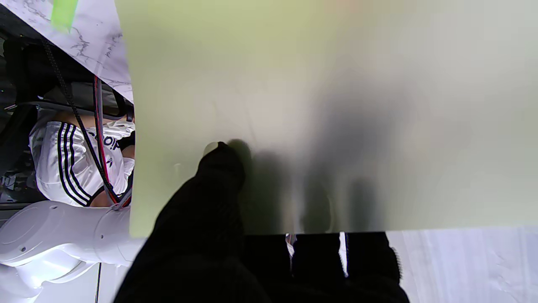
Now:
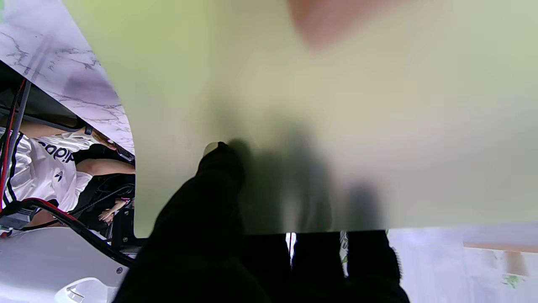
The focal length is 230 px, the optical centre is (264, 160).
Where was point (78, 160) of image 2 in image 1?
[122, 147]
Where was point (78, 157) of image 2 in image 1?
[122, 144]
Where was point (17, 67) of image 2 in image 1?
[79, 58]
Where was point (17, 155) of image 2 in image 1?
[75, 145]
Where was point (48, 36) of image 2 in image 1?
[107, 23]
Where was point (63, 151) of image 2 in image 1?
[109, 140]
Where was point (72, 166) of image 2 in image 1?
[119, 152]
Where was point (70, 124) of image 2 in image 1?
[114, 113]
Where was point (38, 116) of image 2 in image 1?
[86, 108]
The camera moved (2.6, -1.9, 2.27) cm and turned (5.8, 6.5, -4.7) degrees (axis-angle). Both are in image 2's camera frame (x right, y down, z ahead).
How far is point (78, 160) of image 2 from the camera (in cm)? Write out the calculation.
Match in image 1: (122, 147)
Lens distortion: small
Corrected for the turn = (122, 147) rotated by (-5.8, -6.5, 4.7) degrees = (84, 157)
Parallax in x = 84 - 78 = 6 px, too small to triangulate
Depth ≈ 123.4 cm
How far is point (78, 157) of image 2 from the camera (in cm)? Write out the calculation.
Match in image 1: (122, 144)
Lens distortion: small
Corrected for the turn = (122, 144) rotated by (-5.8, -6.5, 4.7) degrees = (85, 153)
Parallax in x = 85 - 78 = 7 px, too small to triangulate
Depth ≈ 122.7 cm
